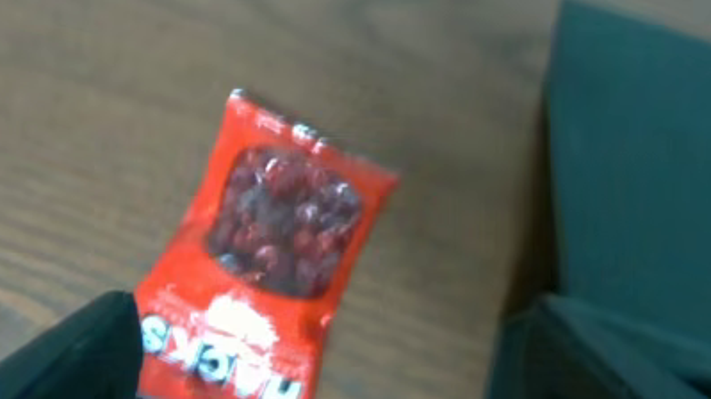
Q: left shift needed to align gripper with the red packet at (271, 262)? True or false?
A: true
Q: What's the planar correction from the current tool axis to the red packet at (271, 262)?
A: Shift 1.2 in to the left and 5.2 in down.
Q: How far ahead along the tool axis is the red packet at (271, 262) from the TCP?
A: Still 6.8 in.
